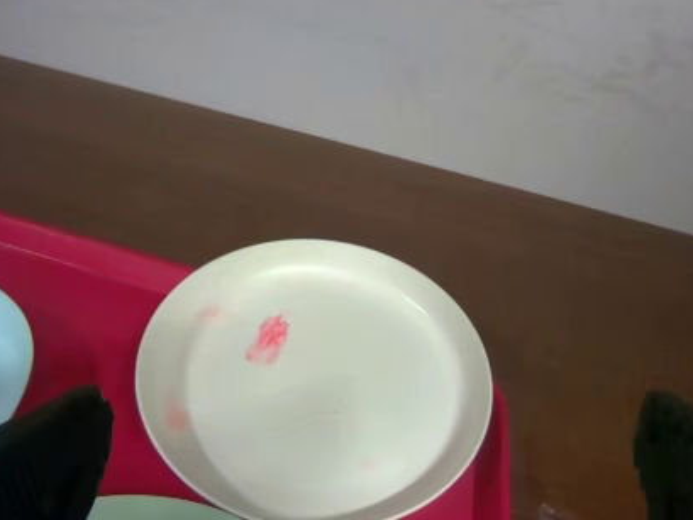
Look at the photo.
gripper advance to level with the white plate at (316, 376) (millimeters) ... 170
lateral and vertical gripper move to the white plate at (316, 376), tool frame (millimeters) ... left: 31 and down: 140
